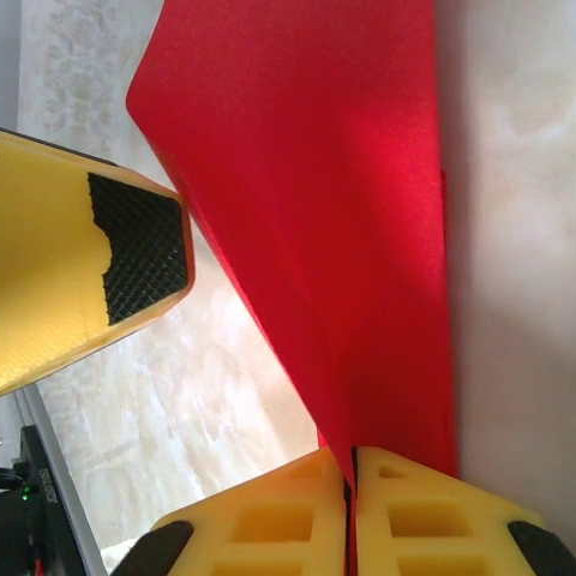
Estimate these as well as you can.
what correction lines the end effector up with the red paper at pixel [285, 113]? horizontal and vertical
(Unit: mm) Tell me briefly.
15 mm left and 63 mm up, then it's aligned.

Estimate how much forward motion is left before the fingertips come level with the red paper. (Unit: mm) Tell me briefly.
About 41 mm, forward only.

